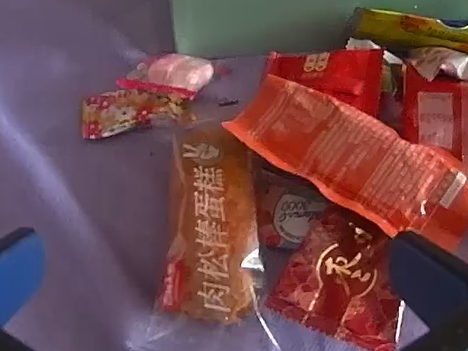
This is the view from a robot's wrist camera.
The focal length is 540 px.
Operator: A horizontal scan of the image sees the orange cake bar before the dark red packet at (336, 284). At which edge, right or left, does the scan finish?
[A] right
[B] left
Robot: A
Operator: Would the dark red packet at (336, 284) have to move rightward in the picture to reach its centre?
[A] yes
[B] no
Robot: B
